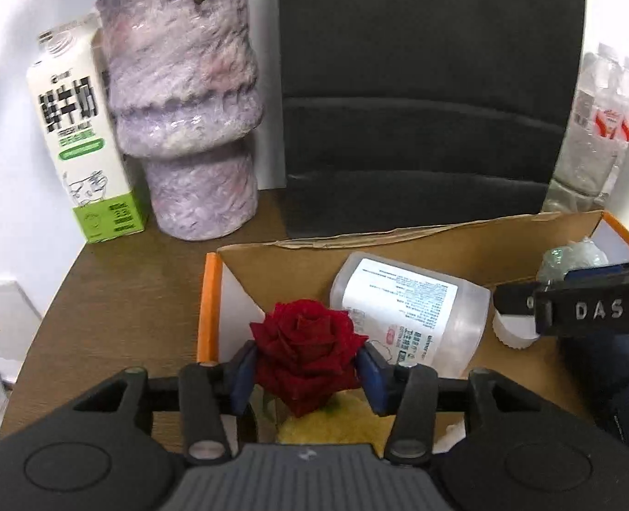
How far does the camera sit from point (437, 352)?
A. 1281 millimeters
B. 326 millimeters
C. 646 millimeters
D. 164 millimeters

D

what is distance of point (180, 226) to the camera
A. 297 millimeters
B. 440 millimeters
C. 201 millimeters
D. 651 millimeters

A

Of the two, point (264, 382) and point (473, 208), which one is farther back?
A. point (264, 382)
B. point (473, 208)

B

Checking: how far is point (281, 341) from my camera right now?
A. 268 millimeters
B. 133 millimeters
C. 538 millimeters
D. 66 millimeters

B

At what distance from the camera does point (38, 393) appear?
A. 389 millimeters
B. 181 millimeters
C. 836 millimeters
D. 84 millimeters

B

